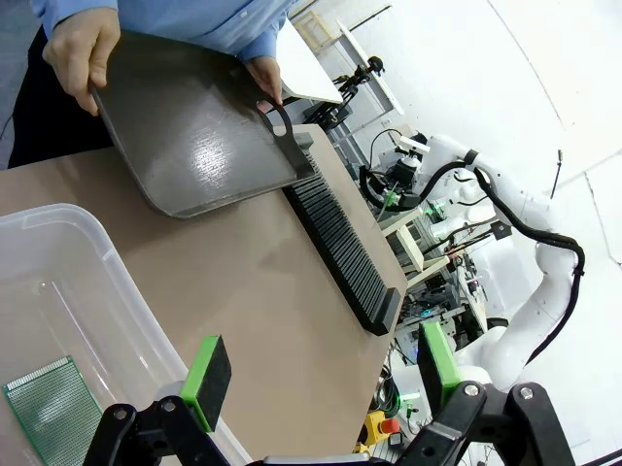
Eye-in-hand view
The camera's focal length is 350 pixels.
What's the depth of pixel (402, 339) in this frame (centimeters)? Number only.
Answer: 300.8
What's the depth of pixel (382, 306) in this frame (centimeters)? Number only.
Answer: 81.3
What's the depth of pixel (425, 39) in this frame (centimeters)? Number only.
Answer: 348.6
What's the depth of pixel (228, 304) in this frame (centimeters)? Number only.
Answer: 46.4
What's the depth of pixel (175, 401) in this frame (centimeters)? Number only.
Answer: 10.0
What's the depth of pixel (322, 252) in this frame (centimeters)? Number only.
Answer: 72.8
